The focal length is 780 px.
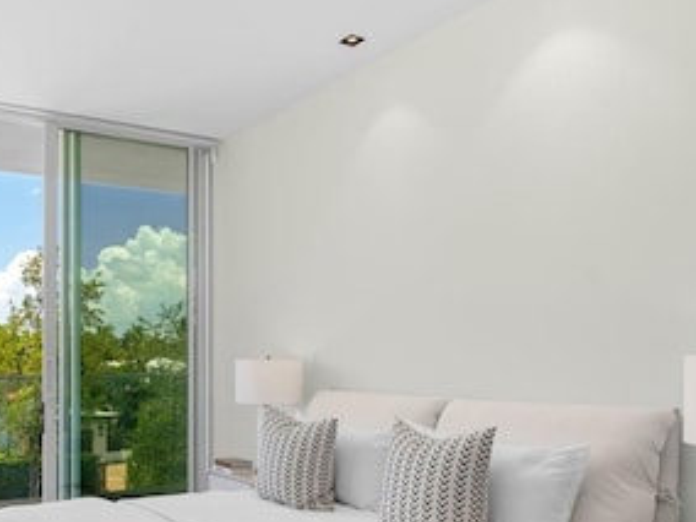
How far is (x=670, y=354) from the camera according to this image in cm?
301

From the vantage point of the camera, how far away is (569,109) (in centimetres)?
344

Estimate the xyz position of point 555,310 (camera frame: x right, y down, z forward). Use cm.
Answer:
(83, 22, 340)

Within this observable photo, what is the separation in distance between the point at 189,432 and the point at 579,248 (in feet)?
10.3

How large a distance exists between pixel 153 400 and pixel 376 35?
109 inches

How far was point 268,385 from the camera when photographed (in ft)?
14.9

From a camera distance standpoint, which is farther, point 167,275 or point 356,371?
point 167,275

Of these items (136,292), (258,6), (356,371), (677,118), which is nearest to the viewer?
(677,118)

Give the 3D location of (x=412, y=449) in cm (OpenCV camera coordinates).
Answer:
(24, 72, 297)

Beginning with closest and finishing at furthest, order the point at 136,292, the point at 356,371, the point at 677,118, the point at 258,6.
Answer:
the point at 677,118 → the point at 258,6 → the point at 356,371 → the point at 136,292

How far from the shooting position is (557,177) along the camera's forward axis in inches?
136

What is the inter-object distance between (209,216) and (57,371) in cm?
159

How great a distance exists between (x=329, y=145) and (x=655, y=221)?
2.06m

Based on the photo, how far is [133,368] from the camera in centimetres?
515

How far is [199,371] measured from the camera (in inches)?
216

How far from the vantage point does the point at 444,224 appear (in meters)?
3.91

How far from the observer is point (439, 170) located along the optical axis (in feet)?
13.0

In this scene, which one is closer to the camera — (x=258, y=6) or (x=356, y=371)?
(x=258, y=6)

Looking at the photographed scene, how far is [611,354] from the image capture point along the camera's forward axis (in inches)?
125

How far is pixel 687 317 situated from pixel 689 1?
111cm

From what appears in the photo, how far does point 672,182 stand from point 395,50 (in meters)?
1.71

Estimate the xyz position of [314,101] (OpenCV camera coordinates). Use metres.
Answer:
(-0.23, -0.94, 4.84)

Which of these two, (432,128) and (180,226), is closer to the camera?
(432,128)
